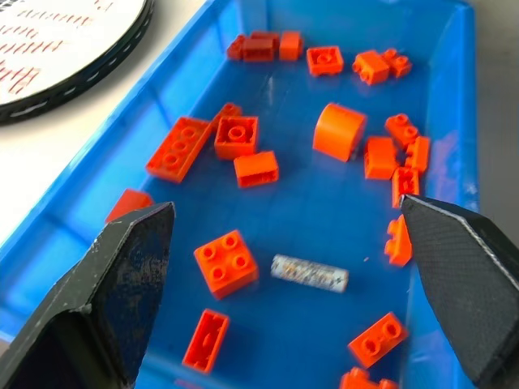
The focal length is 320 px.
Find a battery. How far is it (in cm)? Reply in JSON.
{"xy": [310, 274], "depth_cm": 19.2}
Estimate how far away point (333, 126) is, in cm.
23.6
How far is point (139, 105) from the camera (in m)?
0.231
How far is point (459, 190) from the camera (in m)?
0.170
